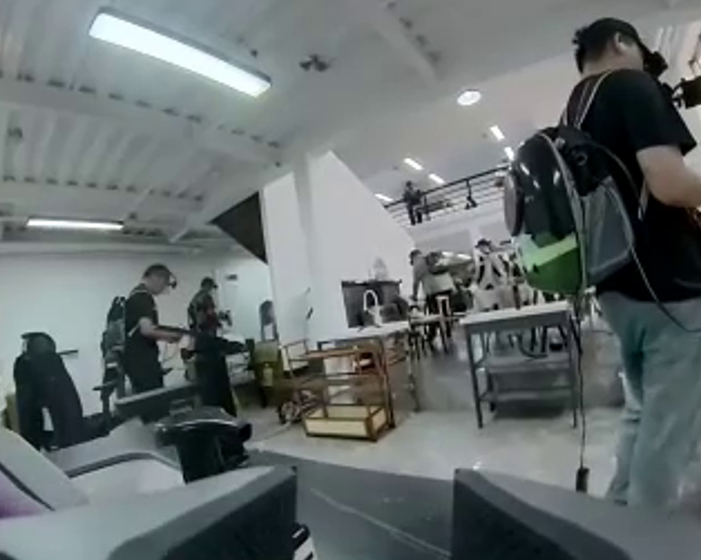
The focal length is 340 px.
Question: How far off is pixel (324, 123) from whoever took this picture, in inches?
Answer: It's roughly 127.7 in from the lens.

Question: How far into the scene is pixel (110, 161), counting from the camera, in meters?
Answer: About 3.165 m.

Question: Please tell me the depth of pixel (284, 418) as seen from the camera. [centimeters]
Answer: About 298.1 cm.

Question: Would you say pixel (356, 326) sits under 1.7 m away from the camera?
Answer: nope

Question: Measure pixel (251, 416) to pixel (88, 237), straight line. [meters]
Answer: ~3.439 m

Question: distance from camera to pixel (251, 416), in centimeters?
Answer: Roughly 338.0 cm.

